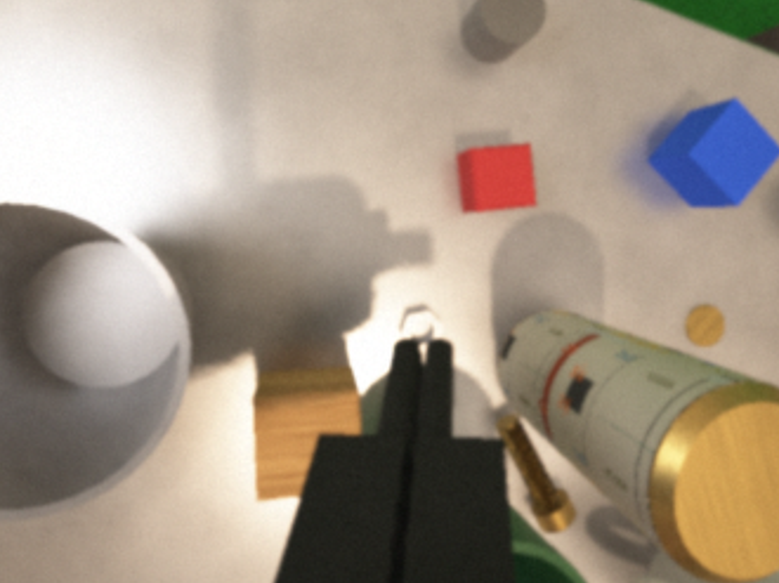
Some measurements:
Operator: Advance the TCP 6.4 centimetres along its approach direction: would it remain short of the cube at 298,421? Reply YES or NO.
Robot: NO
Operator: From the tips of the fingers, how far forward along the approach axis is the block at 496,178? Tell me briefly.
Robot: 9.7 centimetres ahead.
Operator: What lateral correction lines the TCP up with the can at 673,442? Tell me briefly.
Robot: My estimate is 6.3 centimetres to the right.
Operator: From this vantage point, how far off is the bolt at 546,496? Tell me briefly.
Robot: 27.1 centimetres, roughly.
